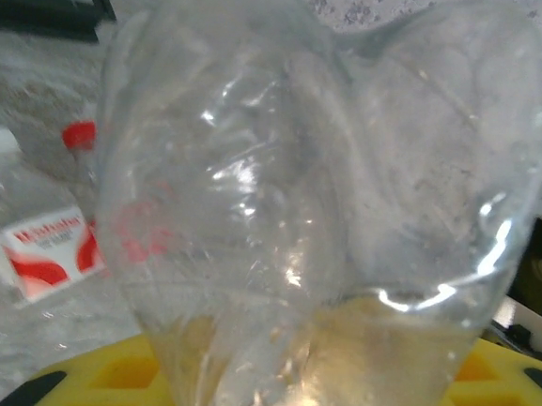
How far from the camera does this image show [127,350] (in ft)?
0.23

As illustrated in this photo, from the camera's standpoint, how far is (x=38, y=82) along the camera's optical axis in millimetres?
338

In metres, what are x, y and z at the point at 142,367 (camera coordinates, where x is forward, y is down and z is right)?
(0.067, 0.030, -0.023)

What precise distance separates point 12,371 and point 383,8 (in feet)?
2.21

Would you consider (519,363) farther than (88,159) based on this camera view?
No

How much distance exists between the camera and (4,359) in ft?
0.86

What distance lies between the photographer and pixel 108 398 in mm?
57

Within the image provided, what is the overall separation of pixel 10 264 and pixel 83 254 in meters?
0.04

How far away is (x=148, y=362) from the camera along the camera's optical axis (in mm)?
69

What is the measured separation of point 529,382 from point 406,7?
0.66m

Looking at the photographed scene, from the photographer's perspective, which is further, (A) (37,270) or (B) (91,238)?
(B) (91,238)

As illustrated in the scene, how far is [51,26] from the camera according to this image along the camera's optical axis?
35.0 centimetres

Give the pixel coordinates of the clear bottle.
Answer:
(327,204)

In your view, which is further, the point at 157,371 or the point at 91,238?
the point at 91,238

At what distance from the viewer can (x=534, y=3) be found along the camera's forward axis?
48.8 cm

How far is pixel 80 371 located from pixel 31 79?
0.35m

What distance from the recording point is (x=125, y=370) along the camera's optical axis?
0.07 meters

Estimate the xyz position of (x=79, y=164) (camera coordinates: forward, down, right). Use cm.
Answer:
(34.4, -3.6, -17.7)
